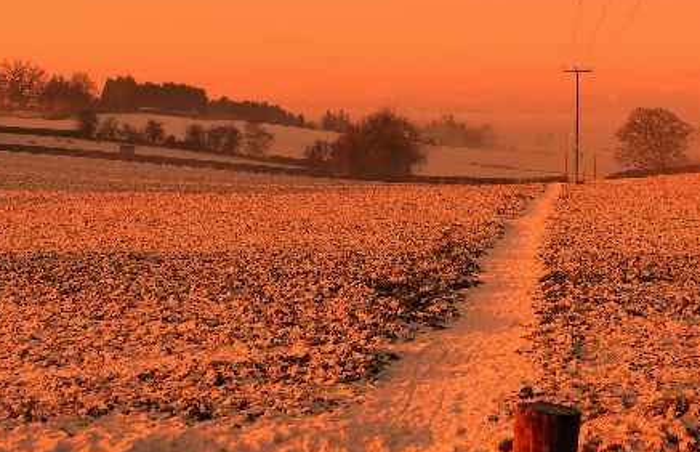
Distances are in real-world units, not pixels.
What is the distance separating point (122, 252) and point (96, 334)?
454 inches

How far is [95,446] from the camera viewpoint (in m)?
8.62

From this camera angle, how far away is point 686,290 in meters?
16.6

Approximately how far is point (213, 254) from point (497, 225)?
12020 mm

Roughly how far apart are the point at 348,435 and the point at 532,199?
4293cm

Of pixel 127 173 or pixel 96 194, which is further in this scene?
pixel 127 173

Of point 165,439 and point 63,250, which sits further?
point 63,250

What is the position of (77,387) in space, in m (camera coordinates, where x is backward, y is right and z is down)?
(-10.80, -3.45, 2.04)

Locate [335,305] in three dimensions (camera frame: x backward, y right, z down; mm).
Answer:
(-16020, -270, 1521)

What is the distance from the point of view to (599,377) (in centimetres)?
1055

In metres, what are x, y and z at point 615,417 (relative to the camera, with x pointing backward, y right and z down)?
(-8.79, 2.85, 2.06)

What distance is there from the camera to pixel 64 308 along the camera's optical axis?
16255mm

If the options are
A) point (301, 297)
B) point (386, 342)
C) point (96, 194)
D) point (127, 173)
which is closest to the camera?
point (386, 342)

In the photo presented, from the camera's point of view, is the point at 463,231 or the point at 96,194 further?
the point at 96,194

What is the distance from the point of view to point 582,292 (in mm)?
16679

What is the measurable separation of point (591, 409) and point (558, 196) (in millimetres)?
44712

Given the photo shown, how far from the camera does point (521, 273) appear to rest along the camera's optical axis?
786 inches

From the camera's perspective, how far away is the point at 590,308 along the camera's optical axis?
49.3 feet

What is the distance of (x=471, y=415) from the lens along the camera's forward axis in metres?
9.42

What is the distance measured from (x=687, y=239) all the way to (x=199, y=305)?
17.2 meters

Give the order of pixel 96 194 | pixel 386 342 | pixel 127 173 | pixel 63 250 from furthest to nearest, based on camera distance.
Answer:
1. pixel 127 173
2. pixel 96 194
3. pixel 63 250
4. pixel 386 342

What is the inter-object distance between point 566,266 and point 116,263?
38.7ft

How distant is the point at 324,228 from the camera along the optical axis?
3280 centimetres
